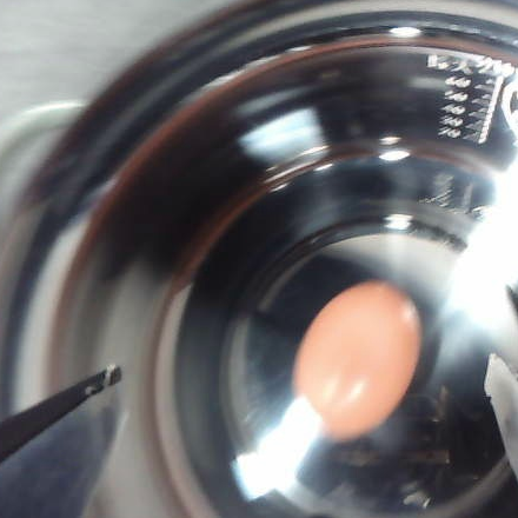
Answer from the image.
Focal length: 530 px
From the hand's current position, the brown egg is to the right.
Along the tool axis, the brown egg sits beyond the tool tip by 5.0 cm.
